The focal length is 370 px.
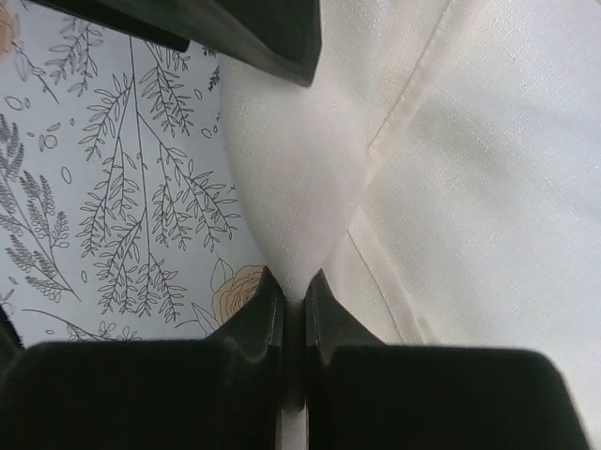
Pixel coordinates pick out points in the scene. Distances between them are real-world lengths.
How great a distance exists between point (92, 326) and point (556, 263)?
8.25 inches

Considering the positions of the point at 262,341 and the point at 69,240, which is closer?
the point at 262,341

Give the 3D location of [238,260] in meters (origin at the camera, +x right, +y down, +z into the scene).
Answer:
(-0.027, 0.014, 0.164)

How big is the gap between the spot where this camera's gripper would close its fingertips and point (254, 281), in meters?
0.025

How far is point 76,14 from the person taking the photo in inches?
3.93

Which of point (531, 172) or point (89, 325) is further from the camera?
point (89, 325)

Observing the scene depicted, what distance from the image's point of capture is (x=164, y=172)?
0.163 m

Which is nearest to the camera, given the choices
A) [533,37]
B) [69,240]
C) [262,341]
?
[262,341]

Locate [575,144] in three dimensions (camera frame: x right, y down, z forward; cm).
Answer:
(11.1, -3.4, 14.8)

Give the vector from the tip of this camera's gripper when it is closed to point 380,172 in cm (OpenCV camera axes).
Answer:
(3.5, -4.3, 0.5)

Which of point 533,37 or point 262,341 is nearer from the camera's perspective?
point 262,341

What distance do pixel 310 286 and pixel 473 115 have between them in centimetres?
9.8

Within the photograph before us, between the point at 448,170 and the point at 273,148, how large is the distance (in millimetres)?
77

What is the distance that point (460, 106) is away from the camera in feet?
0.488

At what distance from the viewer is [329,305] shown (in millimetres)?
102

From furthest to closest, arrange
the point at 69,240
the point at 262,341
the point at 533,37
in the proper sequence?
the point at 69,240
the point at 533,37
the point at 262,341

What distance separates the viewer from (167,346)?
0.034 m

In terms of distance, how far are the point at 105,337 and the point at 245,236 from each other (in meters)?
0.084

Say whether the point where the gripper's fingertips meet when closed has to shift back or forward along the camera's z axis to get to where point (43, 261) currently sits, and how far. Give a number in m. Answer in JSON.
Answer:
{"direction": "forward", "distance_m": 0.023}

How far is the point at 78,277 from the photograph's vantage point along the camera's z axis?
0.171 metres

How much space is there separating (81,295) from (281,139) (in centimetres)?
12.5

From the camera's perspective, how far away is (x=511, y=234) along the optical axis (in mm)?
154

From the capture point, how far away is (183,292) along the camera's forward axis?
0.168 metres

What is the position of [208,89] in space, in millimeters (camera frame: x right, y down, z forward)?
(-40, -60, 157)

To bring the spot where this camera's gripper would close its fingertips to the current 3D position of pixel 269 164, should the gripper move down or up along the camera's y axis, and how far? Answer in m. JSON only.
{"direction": "up", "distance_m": 0.041}

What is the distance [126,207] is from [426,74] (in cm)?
14.0

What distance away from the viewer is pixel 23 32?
161mm
